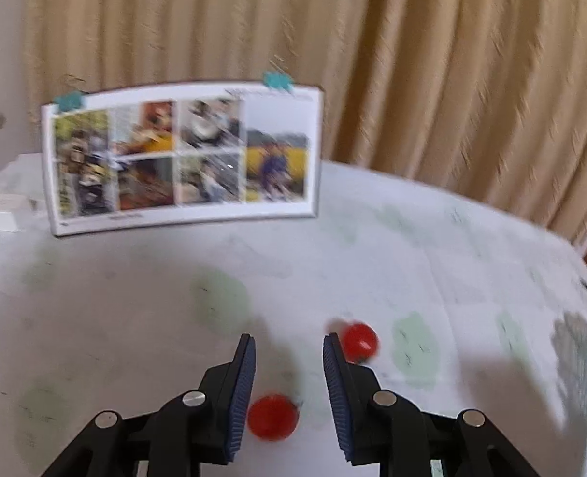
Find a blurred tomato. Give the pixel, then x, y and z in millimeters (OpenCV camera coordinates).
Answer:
(272, 417), at (-11, 92, 133)

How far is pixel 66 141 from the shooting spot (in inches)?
8.63

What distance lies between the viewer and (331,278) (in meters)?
0.26

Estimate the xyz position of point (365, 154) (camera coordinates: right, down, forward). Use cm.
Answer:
(18.9, -22.2, 74.3)

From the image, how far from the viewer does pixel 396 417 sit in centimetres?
6.3

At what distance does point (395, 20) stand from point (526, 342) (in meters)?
0.69

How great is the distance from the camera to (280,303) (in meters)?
0.23

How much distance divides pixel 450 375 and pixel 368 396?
160 millimetres

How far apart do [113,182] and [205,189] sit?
0.314 ft

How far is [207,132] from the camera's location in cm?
26.7

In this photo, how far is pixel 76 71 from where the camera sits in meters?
0.57

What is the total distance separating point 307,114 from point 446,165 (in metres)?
0.59

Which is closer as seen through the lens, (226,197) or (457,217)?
(226,197)

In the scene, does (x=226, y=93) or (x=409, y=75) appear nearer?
(x=226, y=93)

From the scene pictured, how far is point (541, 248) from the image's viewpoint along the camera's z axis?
0.39m

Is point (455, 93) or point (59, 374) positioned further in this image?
point (455, 93)

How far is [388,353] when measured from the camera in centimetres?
20.0

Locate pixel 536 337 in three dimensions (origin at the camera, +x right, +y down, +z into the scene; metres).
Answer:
(0.262, 0.097, 0.226)
